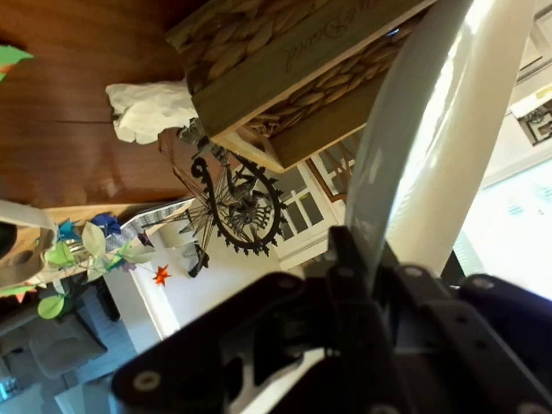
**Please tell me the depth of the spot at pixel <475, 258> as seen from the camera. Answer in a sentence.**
It's 232 cm away.

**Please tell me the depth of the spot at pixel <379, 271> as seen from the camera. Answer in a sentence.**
It's 14 cm away.

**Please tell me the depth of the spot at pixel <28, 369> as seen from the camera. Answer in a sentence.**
It's 394 cm away.

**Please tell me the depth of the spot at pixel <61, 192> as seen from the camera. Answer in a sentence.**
It's 65 cm away.

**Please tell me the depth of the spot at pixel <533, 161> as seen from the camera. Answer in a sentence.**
It's 207 cm away.

